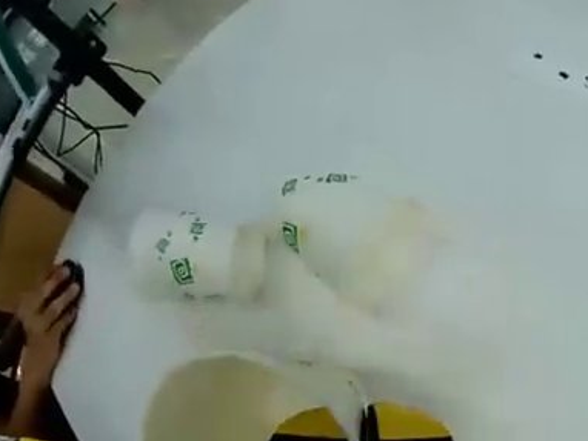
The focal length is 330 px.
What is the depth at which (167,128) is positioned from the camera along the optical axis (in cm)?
38.6

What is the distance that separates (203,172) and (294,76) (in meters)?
0.14

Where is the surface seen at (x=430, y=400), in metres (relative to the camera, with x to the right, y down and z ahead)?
(0.076, 0.106, 0.156)

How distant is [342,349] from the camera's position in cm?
19.1

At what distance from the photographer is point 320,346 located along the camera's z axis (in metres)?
0.20

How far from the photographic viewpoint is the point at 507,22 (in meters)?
0.26

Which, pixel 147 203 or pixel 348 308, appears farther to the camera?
pixel 147 203

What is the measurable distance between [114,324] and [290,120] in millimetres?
269

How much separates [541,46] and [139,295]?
1.564 ft

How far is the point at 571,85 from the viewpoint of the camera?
197 mm

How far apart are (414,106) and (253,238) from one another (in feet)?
0.56

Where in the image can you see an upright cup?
[213,421]

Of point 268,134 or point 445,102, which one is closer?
point 445,102

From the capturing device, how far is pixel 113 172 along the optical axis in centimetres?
40.7

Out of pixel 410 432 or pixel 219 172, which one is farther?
pixel 219 172

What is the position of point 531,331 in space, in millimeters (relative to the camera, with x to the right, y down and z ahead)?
(140, 66, 146)

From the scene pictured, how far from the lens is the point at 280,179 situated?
26.8 centimetres

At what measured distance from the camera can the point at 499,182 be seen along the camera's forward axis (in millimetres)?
193
